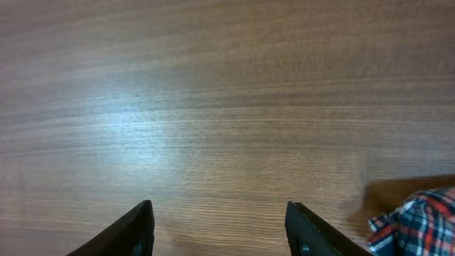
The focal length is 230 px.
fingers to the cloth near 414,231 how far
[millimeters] Estimated at 181 millimeters.
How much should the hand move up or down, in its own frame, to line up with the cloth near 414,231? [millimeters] It's 80 millimeters down in the gripper's frame.
